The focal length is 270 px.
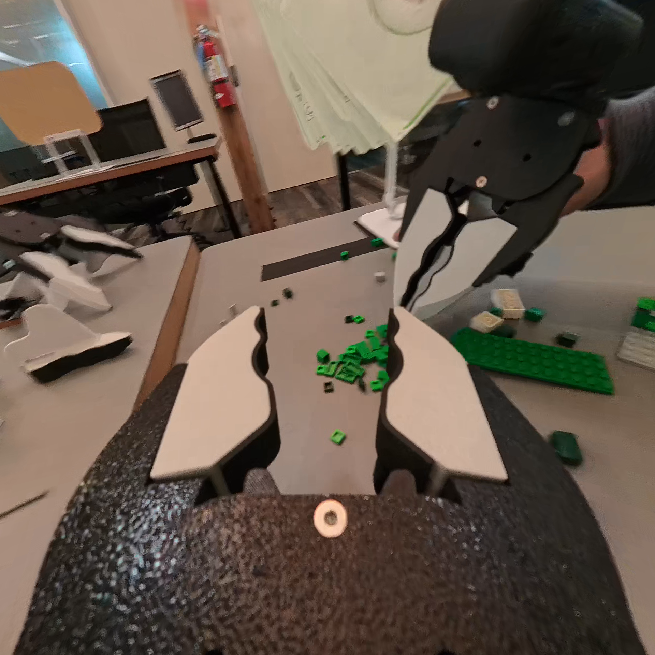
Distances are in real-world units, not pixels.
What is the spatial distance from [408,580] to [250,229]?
279.3cm

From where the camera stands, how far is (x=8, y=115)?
1.13 meters

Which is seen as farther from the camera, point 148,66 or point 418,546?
point 148,66

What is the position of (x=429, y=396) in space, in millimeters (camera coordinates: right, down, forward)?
(29, 20, 79)

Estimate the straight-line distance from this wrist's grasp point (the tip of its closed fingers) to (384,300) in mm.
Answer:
165

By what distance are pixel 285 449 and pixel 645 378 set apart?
0.812 feet

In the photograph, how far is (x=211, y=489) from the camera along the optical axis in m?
0.06

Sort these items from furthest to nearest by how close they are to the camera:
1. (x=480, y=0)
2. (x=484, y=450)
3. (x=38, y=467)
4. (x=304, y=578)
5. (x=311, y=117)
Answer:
1. (x=311, y=117)
2. (x=38, y=467)
3. (x=480, y=0)
4. (x=484, y=450)
5. (x=304, y=578)

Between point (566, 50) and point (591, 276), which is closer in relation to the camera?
point (566, 50)

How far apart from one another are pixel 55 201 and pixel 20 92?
43.4cm

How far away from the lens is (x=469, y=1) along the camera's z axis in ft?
0.30

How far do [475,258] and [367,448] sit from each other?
14.1 cm

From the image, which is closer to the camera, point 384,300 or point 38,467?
point 38,467

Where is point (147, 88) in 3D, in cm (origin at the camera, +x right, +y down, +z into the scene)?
(-174.0, -231.4, 265.7)

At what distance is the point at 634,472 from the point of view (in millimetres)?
146

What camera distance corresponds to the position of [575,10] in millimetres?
87

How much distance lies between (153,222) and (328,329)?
225.9 cm

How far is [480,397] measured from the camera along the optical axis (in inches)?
3.13

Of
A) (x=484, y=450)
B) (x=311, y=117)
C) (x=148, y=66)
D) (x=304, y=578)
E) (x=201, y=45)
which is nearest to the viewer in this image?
(x=304, y=578)

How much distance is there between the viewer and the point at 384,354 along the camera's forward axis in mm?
236

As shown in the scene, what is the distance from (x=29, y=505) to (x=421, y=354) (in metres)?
0.23

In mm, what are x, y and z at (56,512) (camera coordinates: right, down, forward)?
(-148, 101, 150)

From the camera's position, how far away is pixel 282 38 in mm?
287

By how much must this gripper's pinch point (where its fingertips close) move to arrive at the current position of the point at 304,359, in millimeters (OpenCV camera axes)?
(-21, 38, 107)

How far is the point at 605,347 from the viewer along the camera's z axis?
0.679 feet

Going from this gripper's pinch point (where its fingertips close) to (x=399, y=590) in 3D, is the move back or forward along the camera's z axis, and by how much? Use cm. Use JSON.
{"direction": "back", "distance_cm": 10.2}

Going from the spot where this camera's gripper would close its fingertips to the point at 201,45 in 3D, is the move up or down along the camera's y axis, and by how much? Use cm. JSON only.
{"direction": "up", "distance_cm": 166.1}
